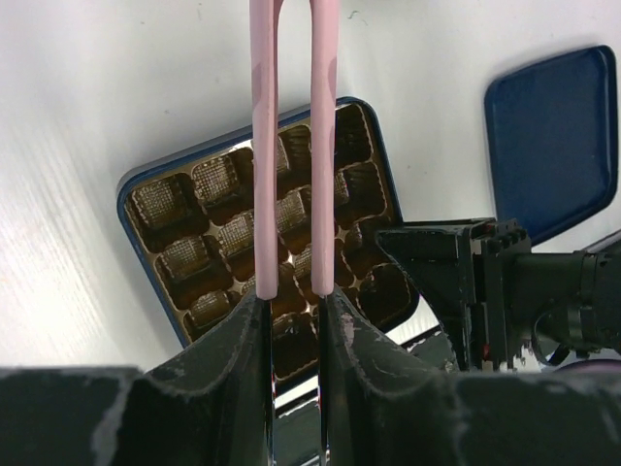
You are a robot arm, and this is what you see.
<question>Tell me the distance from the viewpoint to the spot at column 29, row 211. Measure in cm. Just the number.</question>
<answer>26.6</answer>
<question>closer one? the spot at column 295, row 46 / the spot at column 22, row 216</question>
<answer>spot at column 22, row 216</answer>
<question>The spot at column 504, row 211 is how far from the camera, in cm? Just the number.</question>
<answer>44.7</answer>
